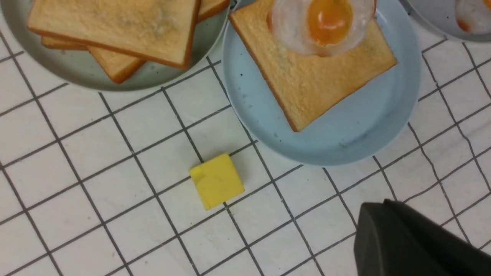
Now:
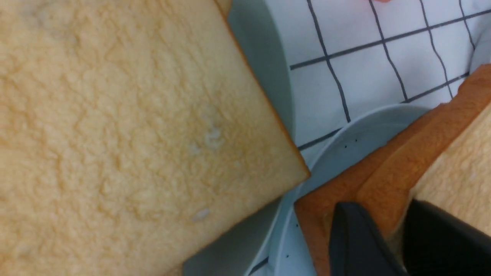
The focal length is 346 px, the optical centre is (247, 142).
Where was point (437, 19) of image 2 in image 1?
out of view
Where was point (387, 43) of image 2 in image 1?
out of view
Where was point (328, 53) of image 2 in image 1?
out of view
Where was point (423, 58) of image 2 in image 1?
out of view
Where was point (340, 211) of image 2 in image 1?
on the gripper
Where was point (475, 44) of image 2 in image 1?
out of view
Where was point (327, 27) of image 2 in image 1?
out of view
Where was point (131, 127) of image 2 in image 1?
out of view
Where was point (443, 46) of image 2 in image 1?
out of view
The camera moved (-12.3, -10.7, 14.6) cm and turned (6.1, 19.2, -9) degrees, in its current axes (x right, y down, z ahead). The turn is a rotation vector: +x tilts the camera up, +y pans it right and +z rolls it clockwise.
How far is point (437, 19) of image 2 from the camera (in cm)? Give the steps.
In image 1: out of view, so can't triangulate
Estimated depth ~ 24.6 cm
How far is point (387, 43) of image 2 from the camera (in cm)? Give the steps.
In image 1: out of view, so can't triangulate
Estimated depth ~ 21.7 cm
